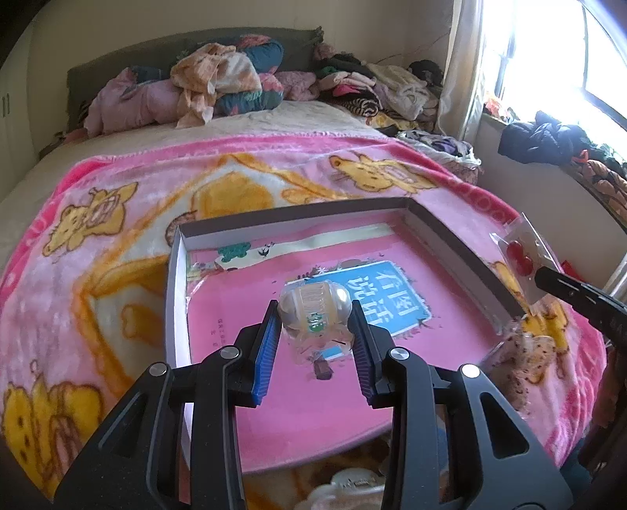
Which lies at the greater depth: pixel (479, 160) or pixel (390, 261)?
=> pixel (479, 160)
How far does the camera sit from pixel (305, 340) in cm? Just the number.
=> 10.1
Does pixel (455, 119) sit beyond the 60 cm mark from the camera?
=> Yes
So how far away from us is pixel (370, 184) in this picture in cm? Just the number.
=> 41.6
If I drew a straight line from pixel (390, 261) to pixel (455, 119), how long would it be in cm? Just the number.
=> 172.3
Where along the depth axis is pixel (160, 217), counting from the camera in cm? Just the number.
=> 28.9
